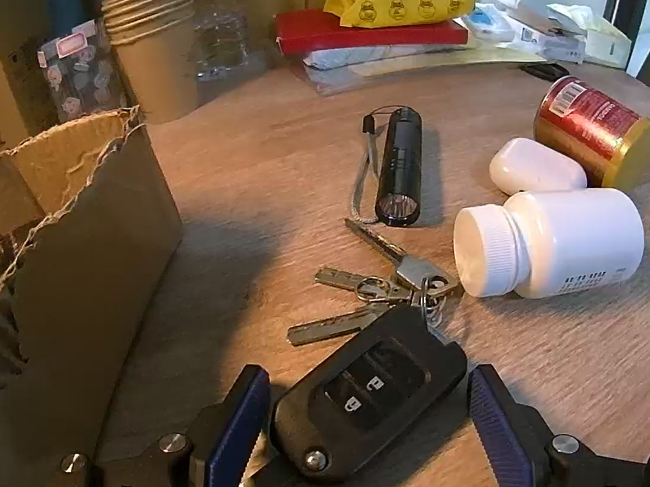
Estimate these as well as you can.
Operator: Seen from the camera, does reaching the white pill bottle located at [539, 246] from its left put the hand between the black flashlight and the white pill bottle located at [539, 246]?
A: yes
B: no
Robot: A
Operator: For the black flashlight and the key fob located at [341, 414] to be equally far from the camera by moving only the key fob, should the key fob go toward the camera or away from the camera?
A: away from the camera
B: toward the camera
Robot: A
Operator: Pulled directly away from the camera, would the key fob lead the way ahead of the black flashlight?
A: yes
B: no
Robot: B
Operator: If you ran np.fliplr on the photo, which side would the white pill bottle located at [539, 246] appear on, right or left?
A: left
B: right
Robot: A
